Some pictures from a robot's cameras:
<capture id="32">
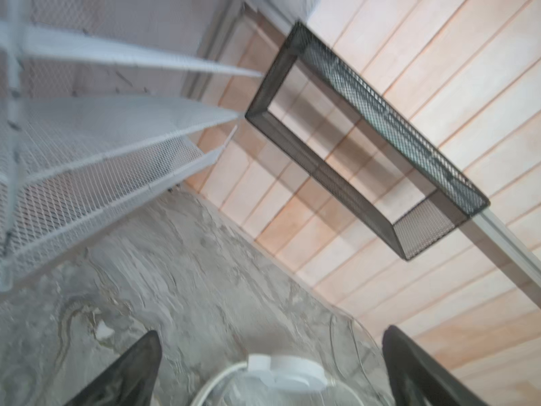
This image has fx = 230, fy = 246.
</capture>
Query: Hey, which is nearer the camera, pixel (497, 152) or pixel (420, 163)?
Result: Looks like pixel (420, 163).
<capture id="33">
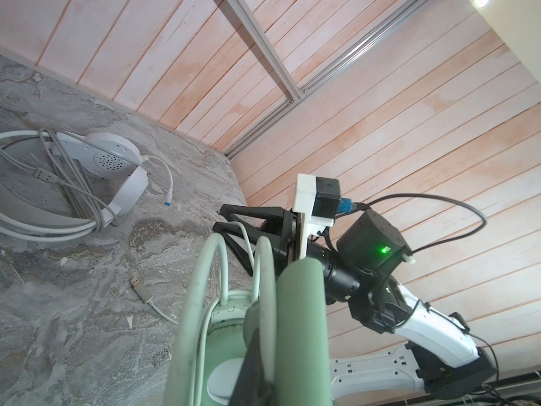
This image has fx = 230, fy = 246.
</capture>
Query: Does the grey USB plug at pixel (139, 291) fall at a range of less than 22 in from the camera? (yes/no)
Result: yes
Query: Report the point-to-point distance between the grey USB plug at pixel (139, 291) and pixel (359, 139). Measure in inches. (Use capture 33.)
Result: Roughly 30.7 in in a straight line.
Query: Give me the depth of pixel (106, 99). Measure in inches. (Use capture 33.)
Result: 22.8 in from the camera.
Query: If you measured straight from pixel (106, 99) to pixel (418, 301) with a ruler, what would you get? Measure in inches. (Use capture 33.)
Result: Just about 31.0 in.
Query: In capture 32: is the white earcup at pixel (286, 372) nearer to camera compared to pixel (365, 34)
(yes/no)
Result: yes
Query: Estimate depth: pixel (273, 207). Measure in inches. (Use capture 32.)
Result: Approximately 21.9 in.
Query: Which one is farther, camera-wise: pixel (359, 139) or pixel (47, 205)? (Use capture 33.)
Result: Pixel (359, 139) sits farther back.
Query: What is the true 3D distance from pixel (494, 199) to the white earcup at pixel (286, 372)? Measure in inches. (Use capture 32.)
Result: roughly 19.0 in
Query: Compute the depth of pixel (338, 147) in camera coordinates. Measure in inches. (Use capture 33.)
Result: It's 33.4 in away.
